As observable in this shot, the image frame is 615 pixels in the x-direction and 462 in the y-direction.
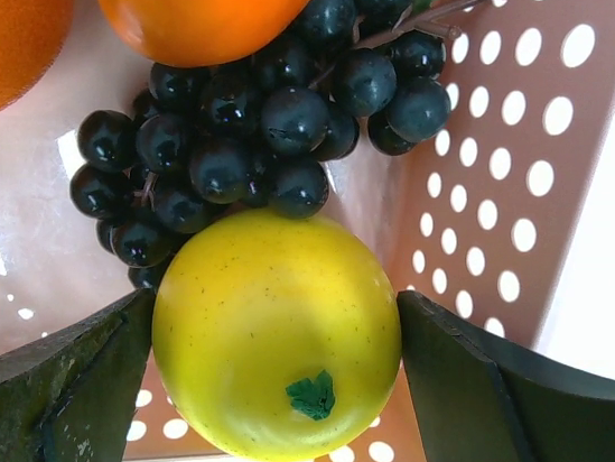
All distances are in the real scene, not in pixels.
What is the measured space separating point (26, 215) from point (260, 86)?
0.334 feet

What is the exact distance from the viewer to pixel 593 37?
9.7 cm

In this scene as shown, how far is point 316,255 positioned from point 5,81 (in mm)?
90

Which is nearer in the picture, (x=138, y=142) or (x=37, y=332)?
(x=138, y=142)

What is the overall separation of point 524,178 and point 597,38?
3.4cm

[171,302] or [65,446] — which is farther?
[171,302]

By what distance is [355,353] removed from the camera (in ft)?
0.38

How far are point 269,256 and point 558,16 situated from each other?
91 millimetres

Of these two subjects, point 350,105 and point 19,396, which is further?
point 350,105

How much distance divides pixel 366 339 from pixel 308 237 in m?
0.03

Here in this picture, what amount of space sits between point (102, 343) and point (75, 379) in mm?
15

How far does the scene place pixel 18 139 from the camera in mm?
146

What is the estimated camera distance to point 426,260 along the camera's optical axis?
163 mm

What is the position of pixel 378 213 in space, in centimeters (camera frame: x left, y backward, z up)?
(-2.8, -17.9, 0.7)

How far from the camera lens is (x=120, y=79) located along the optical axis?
144mm

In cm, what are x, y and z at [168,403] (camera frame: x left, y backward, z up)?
(5.3, -16.5, -6.6)

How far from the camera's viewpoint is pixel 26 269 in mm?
163

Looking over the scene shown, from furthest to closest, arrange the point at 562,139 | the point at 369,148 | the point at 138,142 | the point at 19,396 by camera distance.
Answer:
the point at 369,148, the point at 138,142, the point at 562,139, the point at 19,396

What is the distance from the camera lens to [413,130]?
0.13m

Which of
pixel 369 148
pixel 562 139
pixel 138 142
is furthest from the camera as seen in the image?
pixel 369 148

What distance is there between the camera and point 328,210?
0.17 meters

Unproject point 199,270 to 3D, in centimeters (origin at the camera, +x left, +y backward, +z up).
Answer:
(3.0, -11.9, -1.1)

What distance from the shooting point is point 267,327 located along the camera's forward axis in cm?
11.0
